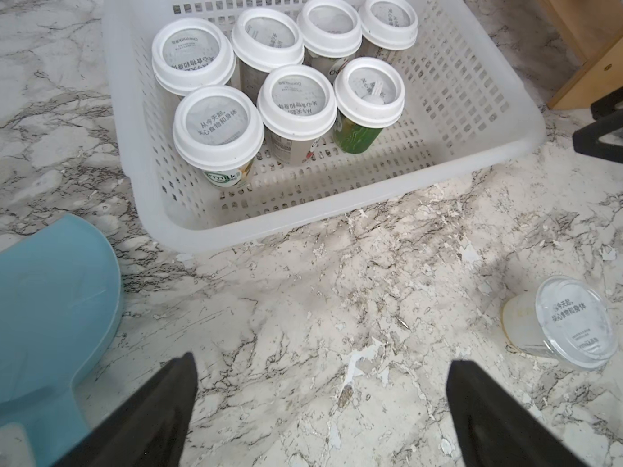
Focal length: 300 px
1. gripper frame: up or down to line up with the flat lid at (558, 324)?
Down
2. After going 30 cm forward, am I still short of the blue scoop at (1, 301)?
No
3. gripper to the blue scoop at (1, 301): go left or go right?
Left
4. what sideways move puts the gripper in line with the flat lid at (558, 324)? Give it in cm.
20.4 cm right
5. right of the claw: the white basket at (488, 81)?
Yes
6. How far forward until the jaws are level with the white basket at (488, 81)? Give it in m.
Around 0.255 m
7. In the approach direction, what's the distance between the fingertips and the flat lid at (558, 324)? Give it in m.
Around 0.125 m
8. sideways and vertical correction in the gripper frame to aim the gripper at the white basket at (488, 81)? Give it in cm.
16.5 cm right, 5.3 cm up
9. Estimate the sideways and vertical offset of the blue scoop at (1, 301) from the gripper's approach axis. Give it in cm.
25.3 cm left, 8.5 cm down
